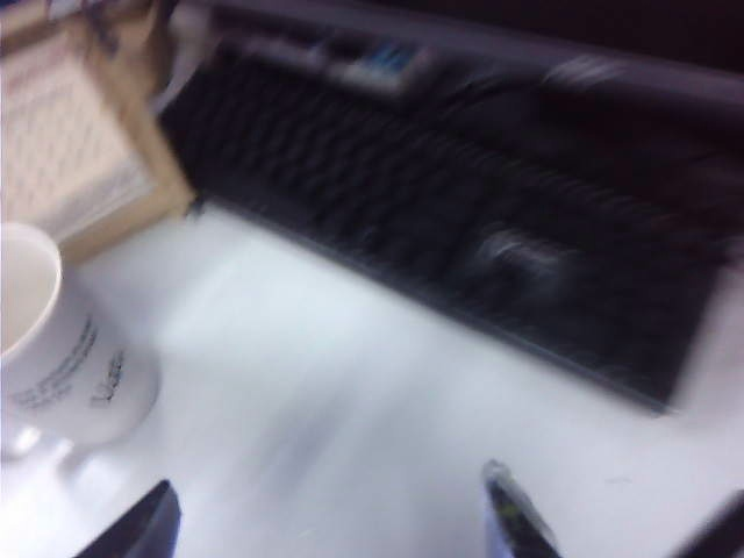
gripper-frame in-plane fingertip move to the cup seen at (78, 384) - 14.7cm left; 10.7cm down
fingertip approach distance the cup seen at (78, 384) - 13.8cm
